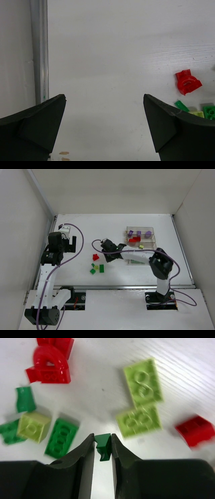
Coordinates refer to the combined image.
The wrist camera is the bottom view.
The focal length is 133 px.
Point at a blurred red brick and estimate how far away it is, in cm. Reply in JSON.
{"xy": [195, 430], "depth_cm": 14.5}
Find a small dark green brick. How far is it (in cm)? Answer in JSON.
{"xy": [103, 450], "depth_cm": 12.6}
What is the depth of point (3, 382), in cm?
17.6
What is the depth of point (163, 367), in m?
0.153
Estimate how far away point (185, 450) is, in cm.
18.8
